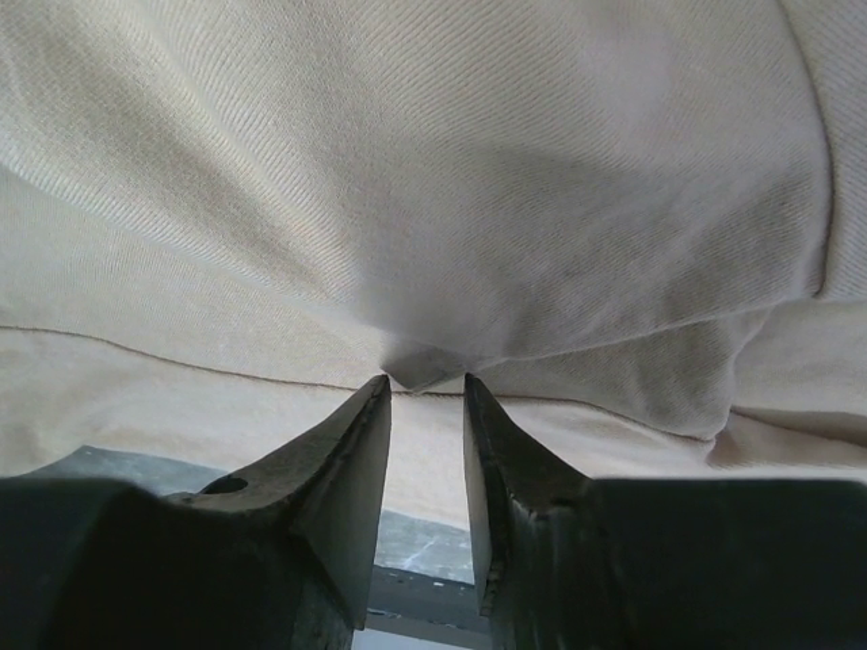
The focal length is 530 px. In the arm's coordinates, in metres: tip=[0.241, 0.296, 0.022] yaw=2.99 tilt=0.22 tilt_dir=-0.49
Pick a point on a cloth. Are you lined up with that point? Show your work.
Cloth: at (558, 267)
Spot straight below the gripper: (428, 376)
Offset right in the picture ≈ 0.029 m
Offset up in the picture ≈ 0.052 m
Picture right, in the arm's axes = (cos(yaw), sin(yaw)) = (cos(2.99), sin(2.99)) = (-0.989, 0.151)
Picture up, in the arm's axes = (-sin(yaw), cos(yaw)) = (-0.151, -0.989)
Move = offset right * picture right + offset up * picture up = 0.029 * (-0.989, 0.151) + 0.052 * (-0.151, -0.989) = (-0.037, -0.047) m
New position = tip + move = (0.241, 0.296) + (-0.037, -0.047) = (0.204, 0.249) m
Length of the move = sqrt((-0.037)^2 + (-0.047)^2) = 0.060 m
Lined up (within 0.02 m)? 0.060 >= 0.02, so no
